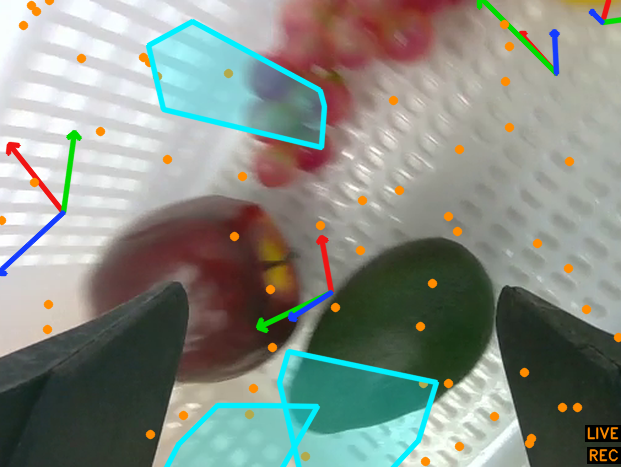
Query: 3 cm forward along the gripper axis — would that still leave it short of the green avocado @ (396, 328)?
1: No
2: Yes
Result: 1
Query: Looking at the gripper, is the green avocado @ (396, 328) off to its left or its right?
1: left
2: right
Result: 2
